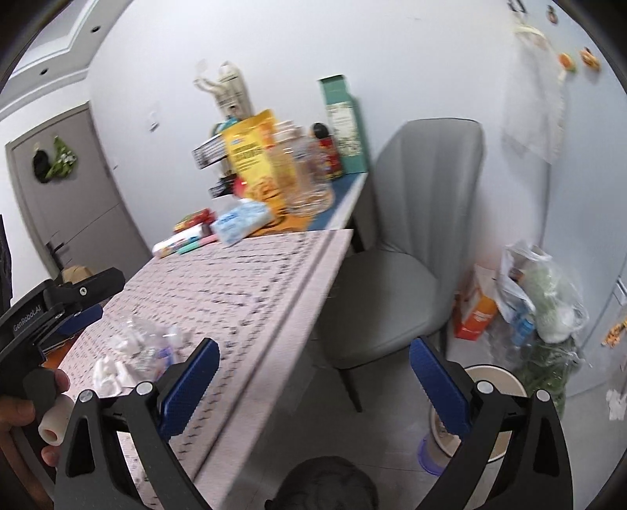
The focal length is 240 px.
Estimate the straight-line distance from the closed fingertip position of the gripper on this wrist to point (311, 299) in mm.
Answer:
195

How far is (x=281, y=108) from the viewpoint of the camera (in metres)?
0.78

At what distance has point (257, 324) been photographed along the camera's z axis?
11.93 inches

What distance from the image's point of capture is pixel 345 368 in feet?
1.97

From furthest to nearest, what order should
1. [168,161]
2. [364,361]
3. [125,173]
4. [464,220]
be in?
[125,173] > [168,161] > [364,361] > [464,220]

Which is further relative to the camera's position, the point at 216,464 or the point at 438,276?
the point at 438,276

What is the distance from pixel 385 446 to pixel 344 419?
0.676 ft

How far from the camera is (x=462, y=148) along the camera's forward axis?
0.40 m

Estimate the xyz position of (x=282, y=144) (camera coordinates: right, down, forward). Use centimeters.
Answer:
(-6.9, -27.8, 48.5)

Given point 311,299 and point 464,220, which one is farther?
point 464,220

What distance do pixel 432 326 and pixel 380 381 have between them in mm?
459

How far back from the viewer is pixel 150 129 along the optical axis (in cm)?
100.2

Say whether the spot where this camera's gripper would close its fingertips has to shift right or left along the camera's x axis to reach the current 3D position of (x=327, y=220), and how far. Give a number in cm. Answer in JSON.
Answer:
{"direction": "right", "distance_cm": 2.9}

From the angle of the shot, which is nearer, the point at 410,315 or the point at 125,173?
the point at 410,315

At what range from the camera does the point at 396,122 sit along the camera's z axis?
68.4cm

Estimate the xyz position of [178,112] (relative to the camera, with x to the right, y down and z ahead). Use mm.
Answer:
(-699, -805, 899)

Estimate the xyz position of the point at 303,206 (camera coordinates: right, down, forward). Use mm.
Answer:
(-25, -146, 551)

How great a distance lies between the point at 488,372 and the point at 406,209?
1.842ft

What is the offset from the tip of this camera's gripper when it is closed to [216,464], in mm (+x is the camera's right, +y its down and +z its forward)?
(-93, 148, 28)

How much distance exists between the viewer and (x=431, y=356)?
3.52 inches

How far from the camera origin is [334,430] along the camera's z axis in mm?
792

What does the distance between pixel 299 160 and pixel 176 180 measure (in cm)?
107.8

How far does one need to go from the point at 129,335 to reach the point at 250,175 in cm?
54.1

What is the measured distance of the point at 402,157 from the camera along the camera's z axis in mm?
688

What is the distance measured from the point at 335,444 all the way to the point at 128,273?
194.6 cm

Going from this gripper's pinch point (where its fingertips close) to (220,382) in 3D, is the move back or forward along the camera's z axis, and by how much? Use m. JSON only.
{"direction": "forward", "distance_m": 0.109}

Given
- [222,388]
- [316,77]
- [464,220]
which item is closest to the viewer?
[222,388]
